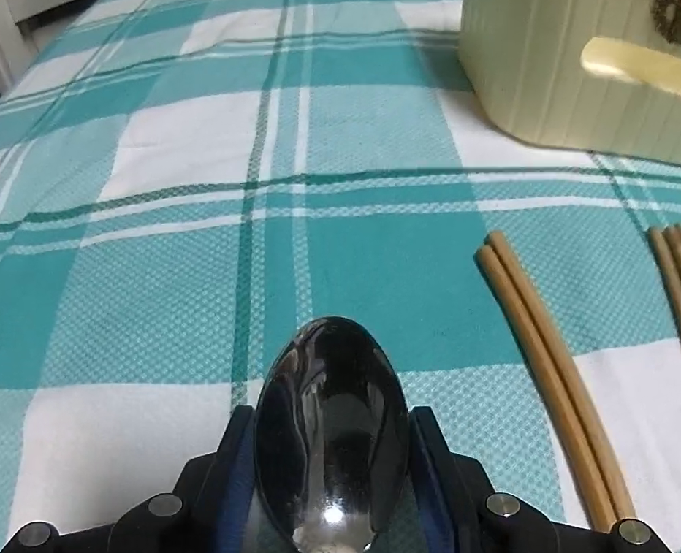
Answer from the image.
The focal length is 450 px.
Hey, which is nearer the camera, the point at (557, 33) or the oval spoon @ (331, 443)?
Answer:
oval spoon @ (331, 443)
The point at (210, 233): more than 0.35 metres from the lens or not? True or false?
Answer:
False
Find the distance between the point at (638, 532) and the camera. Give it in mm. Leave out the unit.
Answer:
59
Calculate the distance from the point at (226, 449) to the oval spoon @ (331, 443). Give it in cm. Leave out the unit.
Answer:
2.3
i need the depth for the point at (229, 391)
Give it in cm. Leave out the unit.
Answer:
13.3
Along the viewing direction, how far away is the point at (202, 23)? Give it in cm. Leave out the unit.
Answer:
33.7
